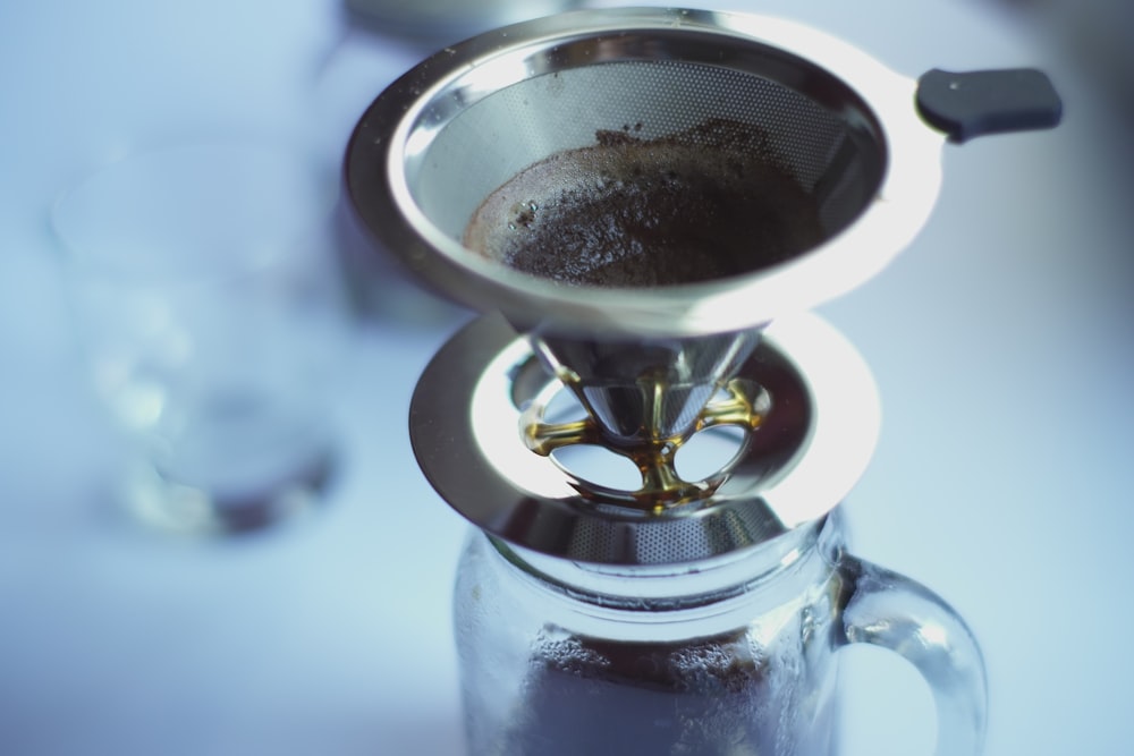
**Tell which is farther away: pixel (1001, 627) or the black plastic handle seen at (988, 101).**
pixel (1001, 627)

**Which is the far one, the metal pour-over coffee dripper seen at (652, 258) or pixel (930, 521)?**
pixel (930, 521)

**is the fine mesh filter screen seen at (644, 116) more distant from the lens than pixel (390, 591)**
nope

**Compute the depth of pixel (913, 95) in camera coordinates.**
around 36.0 cm

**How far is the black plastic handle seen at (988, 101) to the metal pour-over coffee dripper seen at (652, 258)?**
around 7.1 cm

